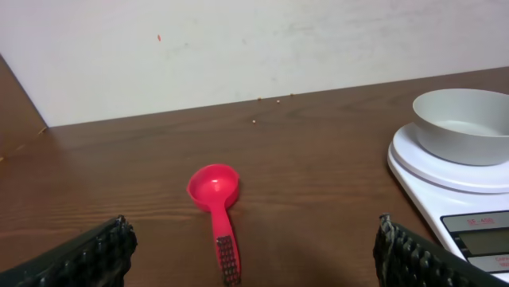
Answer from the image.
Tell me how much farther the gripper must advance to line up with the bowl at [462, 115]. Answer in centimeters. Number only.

25.0

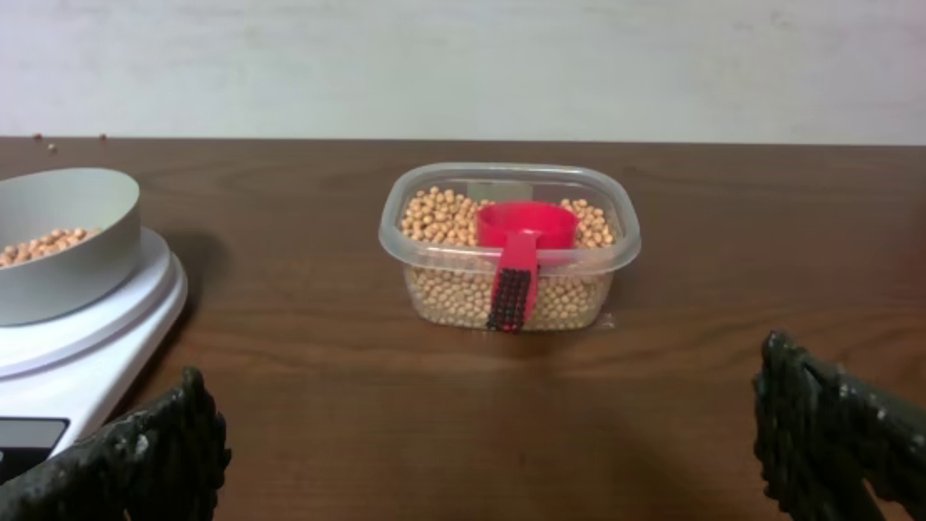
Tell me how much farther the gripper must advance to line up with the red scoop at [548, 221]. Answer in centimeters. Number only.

25.4

